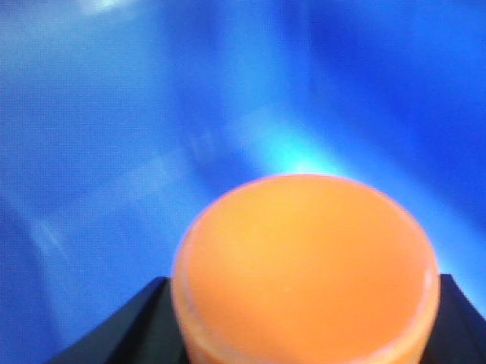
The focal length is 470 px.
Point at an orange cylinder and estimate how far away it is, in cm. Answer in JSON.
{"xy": [306, 269], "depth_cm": 8.1}
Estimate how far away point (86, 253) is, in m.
0.360
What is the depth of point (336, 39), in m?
0.370
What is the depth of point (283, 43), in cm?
40.3
